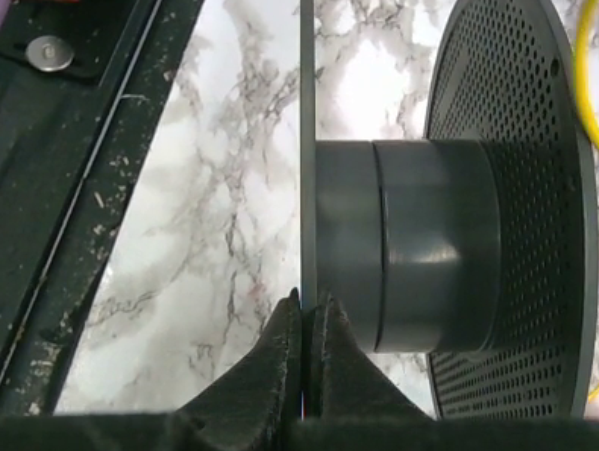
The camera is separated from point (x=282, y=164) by 16.7 inches.
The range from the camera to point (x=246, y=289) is 14.8 inches.
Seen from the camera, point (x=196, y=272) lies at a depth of 14.8 inches.
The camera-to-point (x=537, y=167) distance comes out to 6.2 inches.
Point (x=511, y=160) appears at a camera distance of 7.0 inches.
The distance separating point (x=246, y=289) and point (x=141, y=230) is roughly 3.0 inches.
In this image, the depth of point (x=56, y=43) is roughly 16.6 inches.
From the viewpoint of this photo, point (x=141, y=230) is 15.0 inches away.
